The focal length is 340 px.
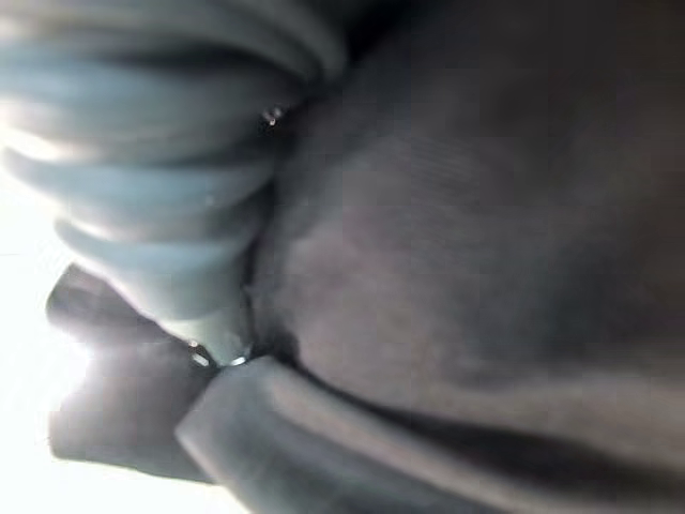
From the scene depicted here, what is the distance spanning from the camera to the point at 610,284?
0.226ft

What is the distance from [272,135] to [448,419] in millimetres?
77

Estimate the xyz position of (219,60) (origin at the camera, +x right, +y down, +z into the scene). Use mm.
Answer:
(-18, -36, 57)

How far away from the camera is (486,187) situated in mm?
73

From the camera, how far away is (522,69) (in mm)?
68

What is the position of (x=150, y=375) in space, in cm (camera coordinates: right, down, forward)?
(-5.8, 3.3, 11.1)

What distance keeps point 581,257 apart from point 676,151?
0.025 m

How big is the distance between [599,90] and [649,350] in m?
0.052

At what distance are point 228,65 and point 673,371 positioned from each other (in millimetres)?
100

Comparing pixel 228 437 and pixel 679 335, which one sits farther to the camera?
pixel 228 437

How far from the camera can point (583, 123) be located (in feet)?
0.218

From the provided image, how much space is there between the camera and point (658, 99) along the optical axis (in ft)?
0.202

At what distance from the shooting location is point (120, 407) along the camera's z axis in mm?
108

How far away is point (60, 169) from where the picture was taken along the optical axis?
0.064 m

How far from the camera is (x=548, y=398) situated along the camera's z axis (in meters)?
0.072

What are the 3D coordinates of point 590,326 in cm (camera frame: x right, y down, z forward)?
(5.5, 1.1, 7.0)

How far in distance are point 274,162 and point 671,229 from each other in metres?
0.080

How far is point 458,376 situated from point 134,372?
9.9 cm

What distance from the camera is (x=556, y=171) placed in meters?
0.070
